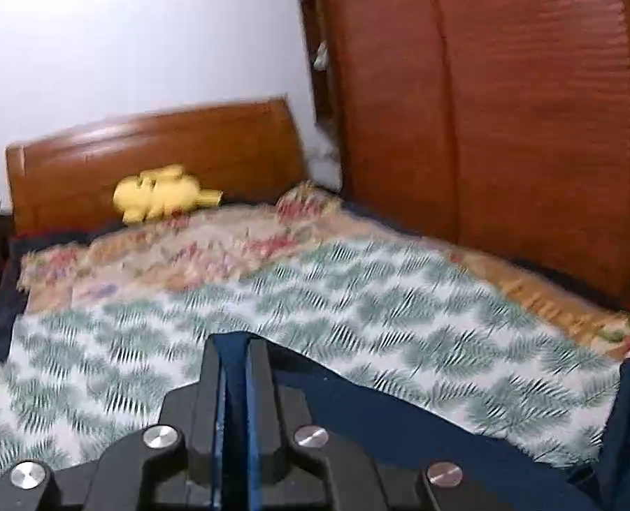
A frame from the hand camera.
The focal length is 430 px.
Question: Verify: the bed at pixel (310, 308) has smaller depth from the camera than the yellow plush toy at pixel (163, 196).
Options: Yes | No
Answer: Yes

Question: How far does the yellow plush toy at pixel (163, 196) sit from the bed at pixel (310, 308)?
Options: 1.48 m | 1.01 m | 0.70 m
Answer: 1.01 m

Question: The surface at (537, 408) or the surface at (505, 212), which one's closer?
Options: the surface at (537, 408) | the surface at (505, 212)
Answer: the surface at (537, 408)

